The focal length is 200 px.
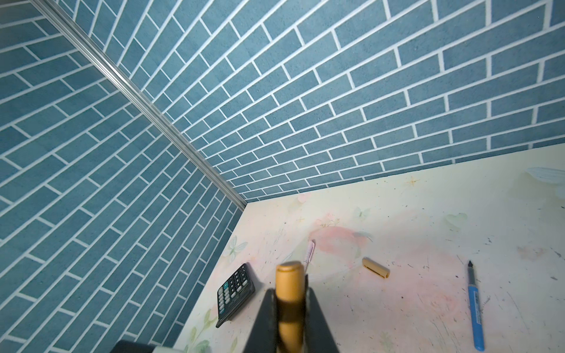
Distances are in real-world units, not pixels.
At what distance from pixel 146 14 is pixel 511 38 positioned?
732mm

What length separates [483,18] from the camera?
0.313 m

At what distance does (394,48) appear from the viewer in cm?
37.2

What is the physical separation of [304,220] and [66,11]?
860 millimetres

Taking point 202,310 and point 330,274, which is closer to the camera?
point 330,274

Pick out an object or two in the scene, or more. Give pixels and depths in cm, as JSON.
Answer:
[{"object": "gold-brown cap", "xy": [288, 282], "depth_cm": 8.5}, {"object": "pink-white pen", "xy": [309, 255], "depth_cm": 53.1}]

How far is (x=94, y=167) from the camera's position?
1.845 ft

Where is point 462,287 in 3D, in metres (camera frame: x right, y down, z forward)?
(0.290, 0.159, 0.330)

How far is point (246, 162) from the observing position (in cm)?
73.8

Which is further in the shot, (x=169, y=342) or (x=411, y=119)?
(x=169, y=342)

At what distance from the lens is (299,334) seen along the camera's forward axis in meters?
0.080

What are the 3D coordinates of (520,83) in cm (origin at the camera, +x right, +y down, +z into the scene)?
(40.9, -16.9, 35.0)

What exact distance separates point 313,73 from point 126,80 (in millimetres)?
608

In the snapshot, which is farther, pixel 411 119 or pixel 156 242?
pixel 156 242

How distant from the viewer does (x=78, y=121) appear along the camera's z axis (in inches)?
21.65

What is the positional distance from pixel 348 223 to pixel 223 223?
55.2cm

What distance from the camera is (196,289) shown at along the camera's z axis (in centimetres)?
72.8

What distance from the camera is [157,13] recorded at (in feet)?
1.532
